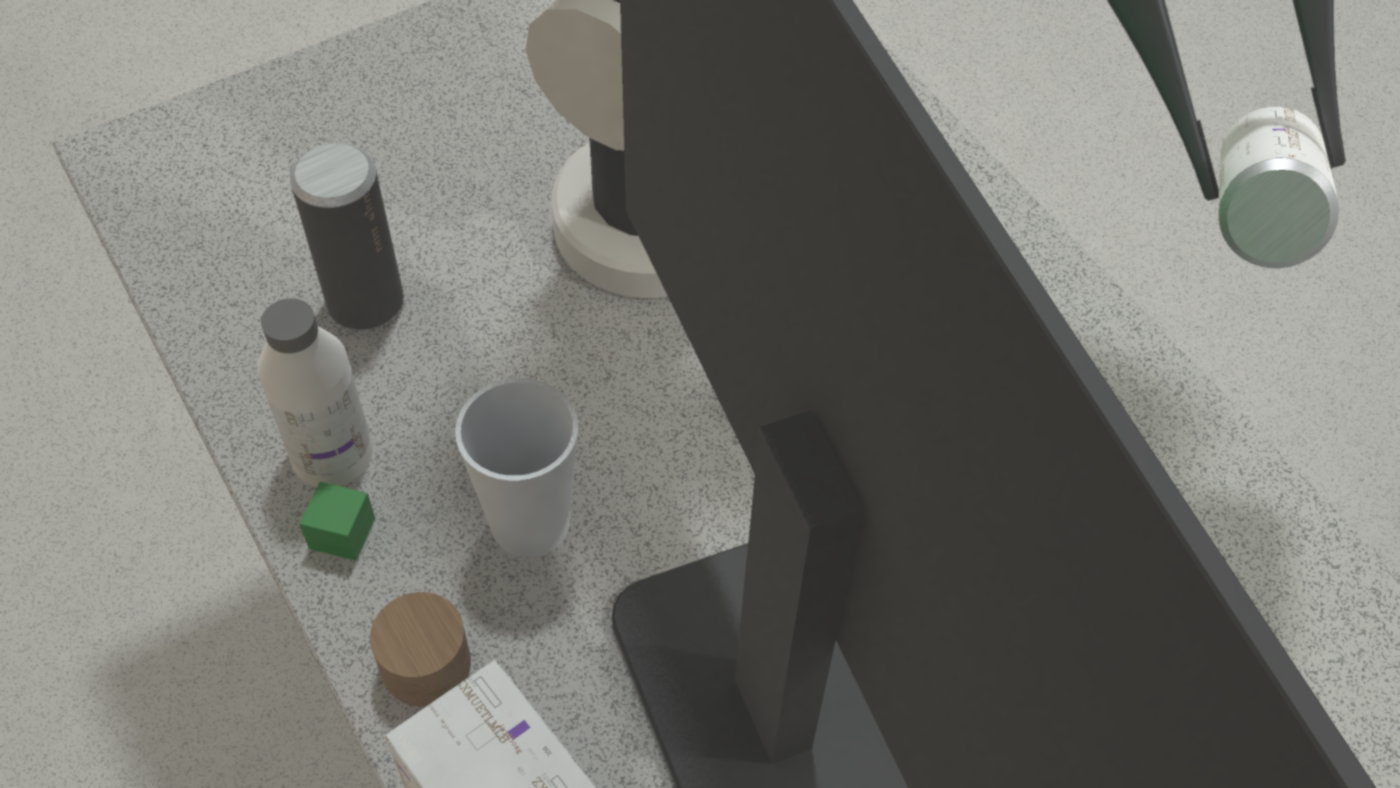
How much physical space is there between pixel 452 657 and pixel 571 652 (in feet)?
0.261

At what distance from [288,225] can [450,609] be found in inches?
14.15

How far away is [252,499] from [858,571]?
17.79 inches

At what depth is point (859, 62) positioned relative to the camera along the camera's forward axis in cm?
51.3

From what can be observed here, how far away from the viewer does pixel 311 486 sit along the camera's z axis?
974mm

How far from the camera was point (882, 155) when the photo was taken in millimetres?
518

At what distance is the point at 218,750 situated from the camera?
1.537 m

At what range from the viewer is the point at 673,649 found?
90.5 centimetres

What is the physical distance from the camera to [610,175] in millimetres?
1013

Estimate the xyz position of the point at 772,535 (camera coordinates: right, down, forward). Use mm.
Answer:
(34, 65, 708)

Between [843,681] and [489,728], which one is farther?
[843,681]

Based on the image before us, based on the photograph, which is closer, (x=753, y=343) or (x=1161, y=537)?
(x=1161, y=537)

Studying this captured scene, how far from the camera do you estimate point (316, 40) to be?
6.952 ft

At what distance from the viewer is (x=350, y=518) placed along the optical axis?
3.036 ft

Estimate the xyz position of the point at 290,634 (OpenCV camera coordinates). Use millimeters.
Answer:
(-431, 253, 1610)

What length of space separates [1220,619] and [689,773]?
509 mm
